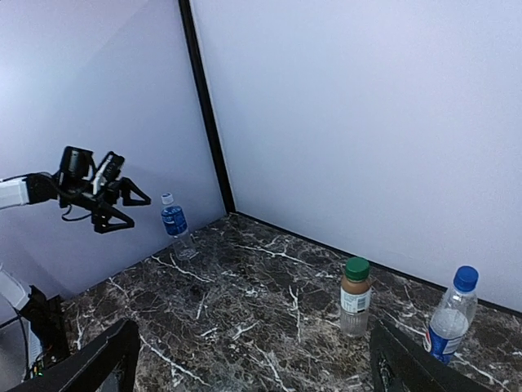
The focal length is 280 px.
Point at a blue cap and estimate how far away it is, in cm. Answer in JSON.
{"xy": [466, 277], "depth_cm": 25.0}
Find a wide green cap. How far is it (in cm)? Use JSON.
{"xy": [357, 265], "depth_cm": 41.1}
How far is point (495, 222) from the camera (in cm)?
39.5
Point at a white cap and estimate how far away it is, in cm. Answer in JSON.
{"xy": [167, 199], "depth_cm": 77.2}
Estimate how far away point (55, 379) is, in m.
0.05
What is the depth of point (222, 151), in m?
1.02
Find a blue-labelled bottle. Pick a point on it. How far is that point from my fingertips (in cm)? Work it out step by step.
Where the fingertips would meet: pixel (254, 338), depth ≈ 9.4 cm
Blue-labelled bottle: pixel (173, 216), depth ≈ 76.3 cm
Forward = object depth − fingertip depth = 76.3 − 9.4 = 66.9 cm
Right of the fingertips ≈ -22.5 cm
Down from the fingertips ≈ 0.2 cm
Distance = √(forward² + right² + down²) = √(66.9² + (-22.5)² + 0.2²) = 70.6 cm
